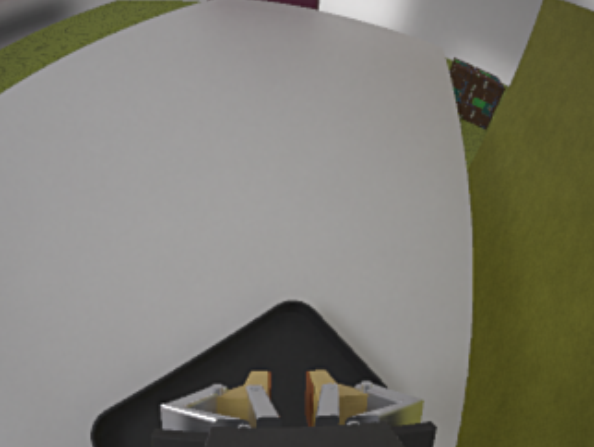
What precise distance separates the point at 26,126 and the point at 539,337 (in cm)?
109.9

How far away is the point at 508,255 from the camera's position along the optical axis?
0.880 m

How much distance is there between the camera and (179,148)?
45.4 cm

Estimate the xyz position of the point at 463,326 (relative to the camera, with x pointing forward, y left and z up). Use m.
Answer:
(0.328, -0.182, -0.105)

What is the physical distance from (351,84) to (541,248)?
605 mm

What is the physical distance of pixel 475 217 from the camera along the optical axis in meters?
1.262

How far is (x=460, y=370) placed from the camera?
0.957 feet

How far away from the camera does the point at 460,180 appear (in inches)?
20.31

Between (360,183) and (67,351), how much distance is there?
39.8 centimetres

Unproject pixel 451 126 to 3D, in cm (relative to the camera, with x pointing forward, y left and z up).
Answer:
(65.2, -32.4, 20.4)

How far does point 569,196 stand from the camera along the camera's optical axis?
64.3cm

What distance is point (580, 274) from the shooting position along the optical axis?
20.71 inches

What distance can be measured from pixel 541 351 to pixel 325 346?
582mm

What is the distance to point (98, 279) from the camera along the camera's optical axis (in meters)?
0.294

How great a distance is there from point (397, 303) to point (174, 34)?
3.020 ft

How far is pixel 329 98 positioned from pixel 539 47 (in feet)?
3.230

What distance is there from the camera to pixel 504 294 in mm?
821

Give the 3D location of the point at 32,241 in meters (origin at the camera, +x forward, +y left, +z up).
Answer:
(0.308, 0.301, -0.014)
